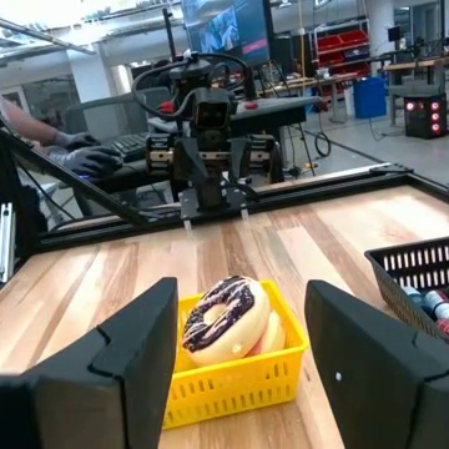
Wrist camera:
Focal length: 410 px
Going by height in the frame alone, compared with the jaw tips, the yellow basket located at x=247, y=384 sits lower.
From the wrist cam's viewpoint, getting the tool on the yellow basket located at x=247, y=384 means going down.
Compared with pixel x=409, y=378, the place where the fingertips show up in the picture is higher.
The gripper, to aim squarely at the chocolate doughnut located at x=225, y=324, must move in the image down.
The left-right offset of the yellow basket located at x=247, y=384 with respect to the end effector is 0.8 in right.
